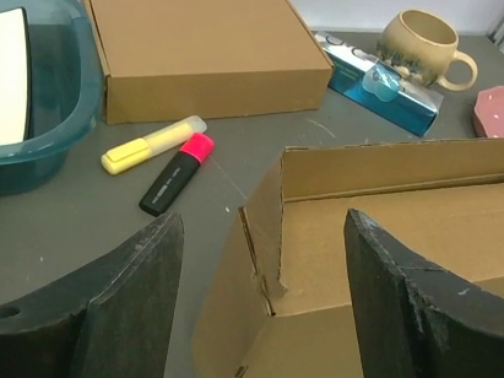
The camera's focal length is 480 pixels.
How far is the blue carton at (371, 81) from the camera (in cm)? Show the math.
True span ≈ 6.1 cm
Endpoints: (359, 104), (382, 62)
Span in pixels = √((382 − 359)² + (104 − 62)²) = 48 px
Depth = focal length × true span ÷ span in pixels = 480 × 6.1 ÷ 48 = 61.0 cm
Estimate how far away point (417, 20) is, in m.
0.65
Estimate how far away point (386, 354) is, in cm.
9.7
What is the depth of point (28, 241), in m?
0.39
